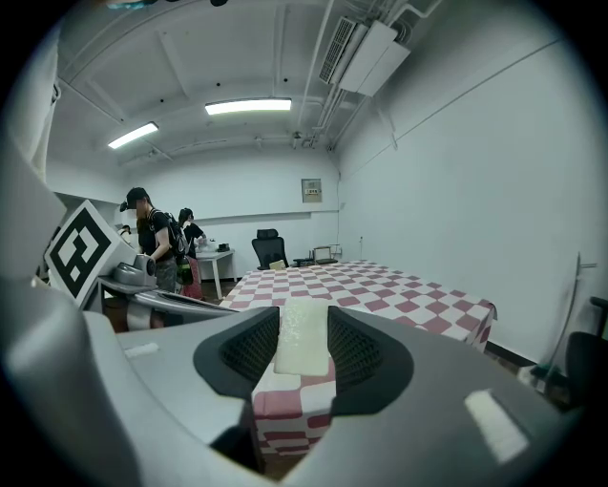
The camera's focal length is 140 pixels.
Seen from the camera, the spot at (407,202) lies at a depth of 145.4 cm.
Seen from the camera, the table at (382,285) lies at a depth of 64.1 cm.
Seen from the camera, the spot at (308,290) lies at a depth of 68.7 cm.
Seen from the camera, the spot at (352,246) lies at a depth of 279.9 cm.
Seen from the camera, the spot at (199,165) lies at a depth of 260.4 cm.
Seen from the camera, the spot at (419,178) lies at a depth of 122.3 cm.
